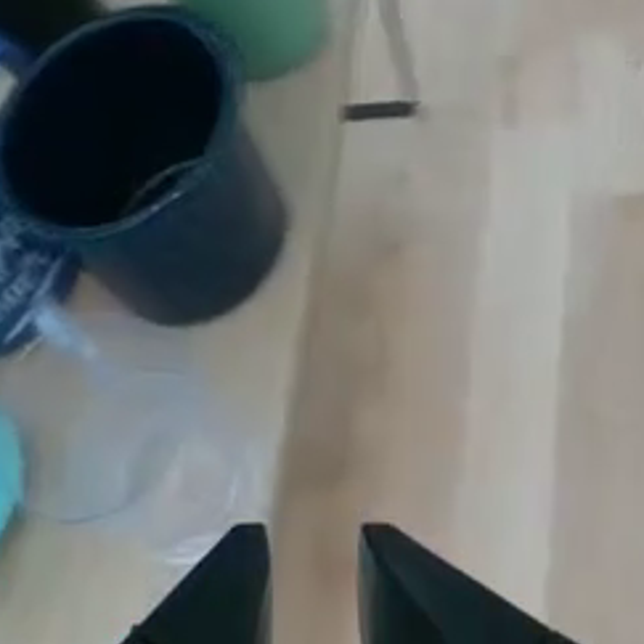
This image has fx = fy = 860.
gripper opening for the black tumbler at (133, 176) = 0.120 meters
